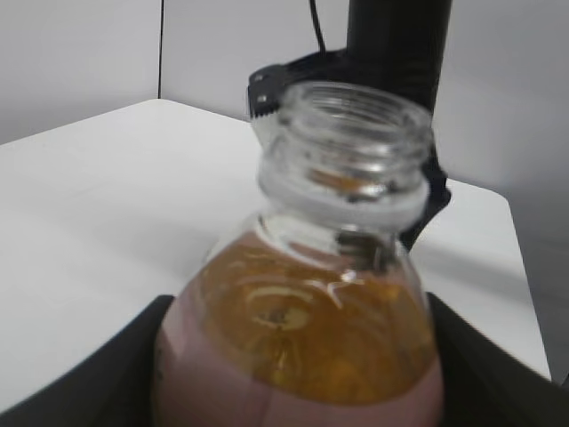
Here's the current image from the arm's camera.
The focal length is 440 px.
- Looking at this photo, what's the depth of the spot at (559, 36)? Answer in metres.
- It's roughly 0.507 m from the lens.
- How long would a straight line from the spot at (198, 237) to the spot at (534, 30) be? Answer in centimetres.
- I get 45.1 cm.
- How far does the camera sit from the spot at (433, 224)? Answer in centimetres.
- Somewhere near 47.1 cm.
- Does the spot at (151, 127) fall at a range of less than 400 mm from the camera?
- No
